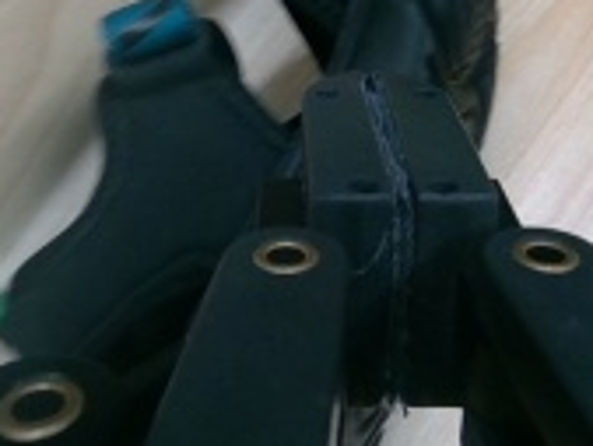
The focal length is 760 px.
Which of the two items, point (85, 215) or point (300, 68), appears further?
point (300, 68)

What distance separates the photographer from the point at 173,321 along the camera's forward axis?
0.16 metres

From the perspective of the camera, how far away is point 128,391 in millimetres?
65

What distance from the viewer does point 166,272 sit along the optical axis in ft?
0.52

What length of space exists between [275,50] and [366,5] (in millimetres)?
79

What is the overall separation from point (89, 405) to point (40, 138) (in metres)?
0.17

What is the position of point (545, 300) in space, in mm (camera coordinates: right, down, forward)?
(23, 7, 72)

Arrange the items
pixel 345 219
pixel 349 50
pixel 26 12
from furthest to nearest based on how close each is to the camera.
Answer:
pixel 26 12 > pixel 349 50 > pixel 345 219

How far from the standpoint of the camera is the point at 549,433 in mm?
64

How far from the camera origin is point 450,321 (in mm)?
90

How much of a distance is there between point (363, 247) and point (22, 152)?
0.15 meters

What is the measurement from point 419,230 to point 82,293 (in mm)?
91

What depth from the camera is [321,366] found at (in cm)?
6.5

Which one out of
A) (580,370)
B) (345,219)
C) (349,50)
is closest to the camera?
(580,370)

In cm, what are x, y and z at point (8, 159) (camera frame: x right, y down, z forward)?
(-8.0, -1.8, 21.3)

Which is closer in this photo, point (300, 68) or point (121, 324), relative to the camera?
point (121, 324)

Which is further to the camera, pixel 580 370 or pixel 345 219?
pixel 345 219

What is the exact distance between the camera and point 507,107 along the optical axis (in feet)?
0.77

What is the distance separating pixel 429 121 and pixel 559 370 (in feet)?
0.17

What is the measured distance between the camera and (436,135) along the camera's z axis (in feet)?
0.33

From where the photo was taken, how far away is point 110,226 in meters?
0.16

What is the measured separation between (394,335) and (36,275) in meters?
0.09

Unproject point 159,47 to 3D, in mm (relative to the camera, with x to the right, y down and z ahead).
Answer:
(-29, -38, 162)
